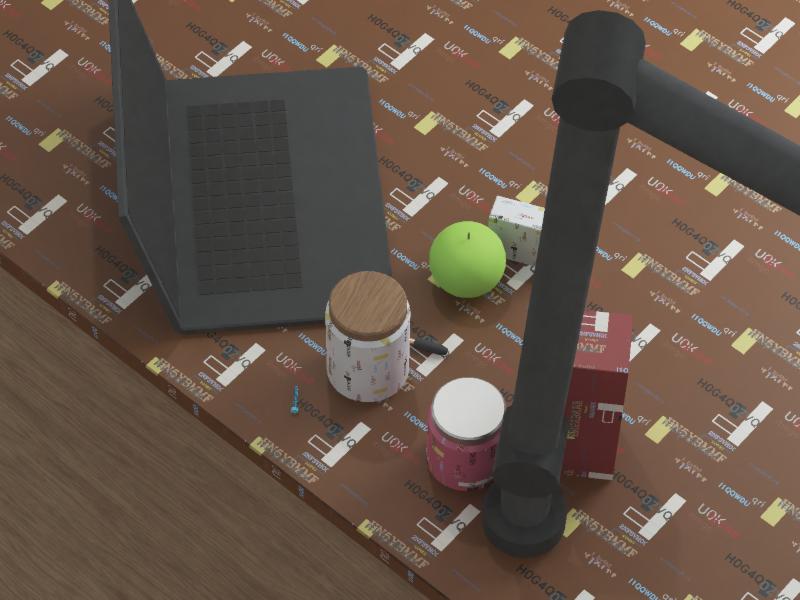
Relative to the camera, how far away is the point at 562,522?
2.607 m

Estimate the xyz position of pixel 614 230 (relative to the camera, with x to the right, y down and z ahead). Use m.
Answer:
(0.237, -0.077, 2.859)

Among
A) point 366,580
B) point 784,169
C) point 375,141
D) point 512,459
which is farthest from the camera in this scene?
point 366,580

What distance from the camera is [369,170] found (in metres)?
2.888

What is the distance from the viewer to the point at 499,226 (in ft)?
9.155

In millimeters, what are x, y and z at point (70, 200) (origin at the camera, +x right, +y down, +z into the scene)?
(-367, -111, 2874)

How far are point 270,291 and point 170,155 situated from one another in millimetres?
218

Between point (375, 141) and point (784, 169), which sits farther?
point (375, 141)

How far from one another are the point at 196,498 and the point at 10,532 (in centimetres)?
25.8

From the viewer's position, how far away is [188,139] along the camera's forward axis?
9.549 feet

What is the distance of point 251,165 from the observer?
9.478 feet

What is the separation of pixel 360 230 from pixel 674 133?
2.722 ft

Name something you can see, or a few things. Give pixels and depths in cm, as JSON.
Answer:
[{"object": "laptop", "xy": [244, 186], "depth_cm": 287.2}, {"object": "jar", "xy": [367, 336], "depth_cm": 262.4}]

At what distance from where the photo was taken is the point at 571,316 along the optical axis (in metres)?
2.296

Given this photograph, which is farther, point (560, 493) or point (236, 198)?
point (236, 198)

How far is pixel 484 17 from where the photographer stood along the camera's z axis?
303.6 centimetres

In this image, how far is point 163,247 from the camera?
2746mm

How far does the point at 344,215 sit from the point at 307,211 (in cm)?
4.1
